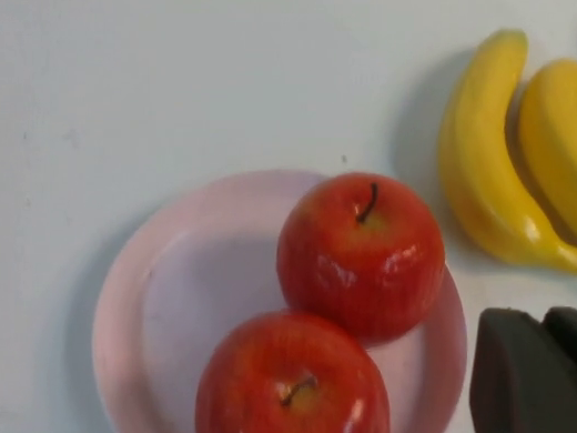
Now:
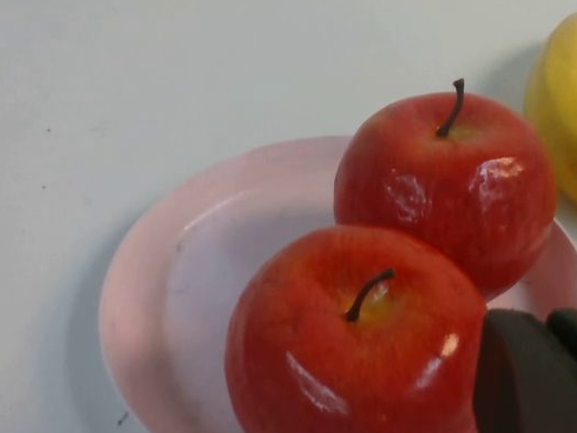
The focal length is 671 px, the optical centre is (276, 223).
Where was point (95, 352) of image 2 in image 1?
[89, 375]
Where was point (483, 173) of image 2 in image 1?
[386, 267]
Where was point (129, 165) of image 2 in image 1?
[100, 186]
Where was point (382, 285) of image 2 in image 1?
[307, 379]
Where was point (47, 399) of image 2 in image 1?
[54, 416]
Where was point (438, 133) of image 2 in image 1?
[357, 221]
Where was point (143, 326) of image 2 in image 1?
[126, 355]
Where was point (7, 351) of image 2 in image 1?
[17, 374]
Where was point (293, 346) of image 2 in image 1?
[244, 429]
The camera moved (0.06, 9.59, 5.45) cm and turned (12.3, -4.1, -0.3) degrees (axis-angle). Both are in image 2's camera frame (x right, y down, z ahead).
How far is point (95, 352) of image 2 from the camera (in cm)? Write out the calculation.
Same point in image 1: (89, 375)
Lens distortion: small
Without the rotation = (89, 375) rotated by (-12.3, 4.1, 0.3) degrees = (127, 531)
Parallax in y = 531 − 352 = 179 px
Pixels from centre = 531 − 223 = 308 px
Depth = (focal length × move down − pixels from centre × move ahead) / parallax = (671 × 9.59 − 308 × 5.45) / 179 = (6434.89 − 1678.6) / 179 = 4756.29 / 179 = 26.6 cm
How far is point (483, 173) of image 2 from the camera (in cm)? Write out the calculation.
Same point in image 1: (386, 267)
Lens distortion: small
Without the rotation = (386, 267) rotated by (-12.3, 4.1, 0.3) degrees = (441, 419)
Parallax in y = 419 − 173 = 246 px
Pixels from centre = 419 − 223 = 196 px
Depth = (focal length × move down − pixels from centre × move ahead) / parallax = (671 × 9.59 − 196 × 5.45) / 246 = (6434.89 − 1068.2) / 246 = 5366.69 / 246 = 21.8 cm
